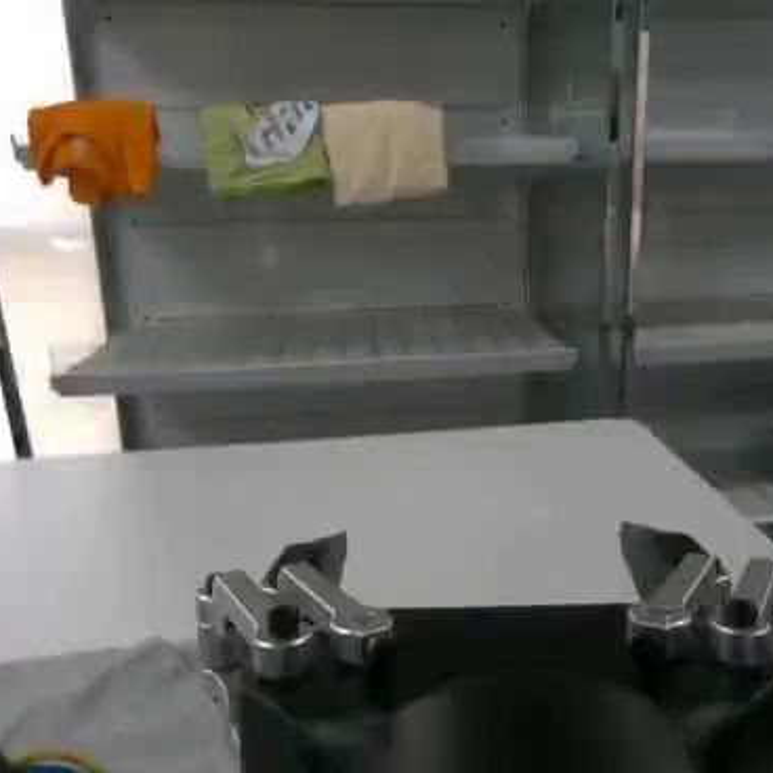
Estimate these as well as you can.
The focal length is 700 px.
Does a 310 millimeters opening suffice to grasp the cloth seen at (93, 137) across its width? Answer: Yes
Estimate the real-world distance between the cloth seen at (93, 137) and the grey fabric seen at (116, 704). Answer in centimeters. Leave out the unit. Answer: 97.9
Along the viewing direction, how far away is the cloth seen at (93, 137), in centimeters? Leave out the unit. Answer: 105.3
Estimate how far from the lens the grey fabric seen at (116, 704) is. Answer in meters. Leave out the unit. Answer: 0.351
